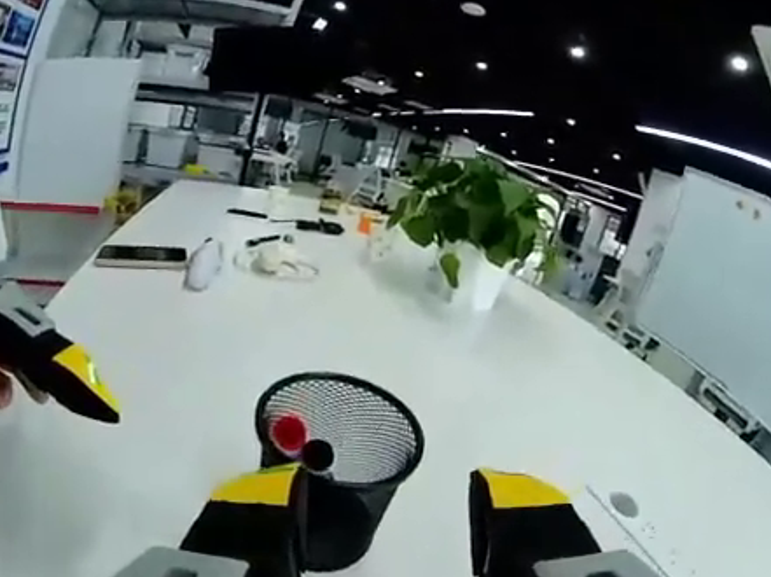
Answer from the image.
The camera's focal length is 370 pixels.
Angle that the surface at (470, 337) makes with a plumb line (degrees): 90 deg
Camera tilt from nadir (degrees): 72 deg
